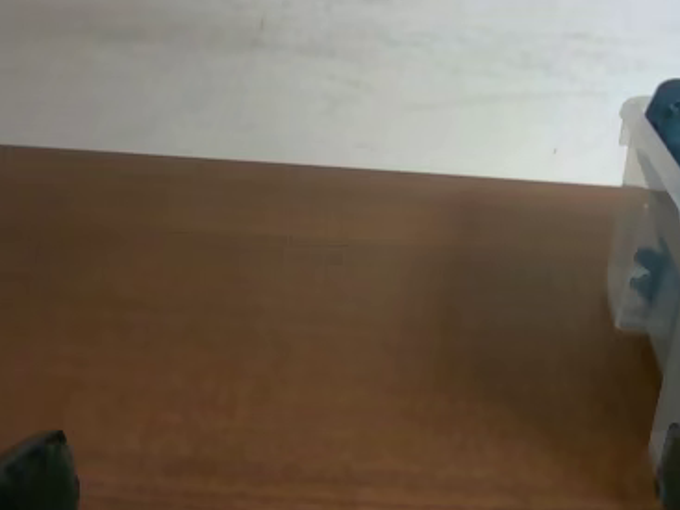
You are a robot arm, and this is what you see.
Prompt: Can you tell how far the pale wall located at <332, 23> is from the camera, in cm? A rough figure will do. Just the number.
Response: 57

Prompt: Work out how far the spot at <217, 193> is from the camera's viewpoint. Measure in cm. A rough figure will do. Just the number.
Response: 58

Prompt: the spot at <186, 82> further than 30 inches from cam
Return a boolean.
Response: false

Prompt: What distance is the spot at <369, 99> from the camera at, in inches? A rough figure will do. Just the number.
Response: 24

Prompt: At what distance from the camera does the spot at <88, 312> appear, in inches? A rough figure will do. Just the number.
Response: 16

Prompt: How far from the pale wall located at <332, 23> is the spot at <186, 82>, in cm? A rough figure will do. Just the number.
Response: 16

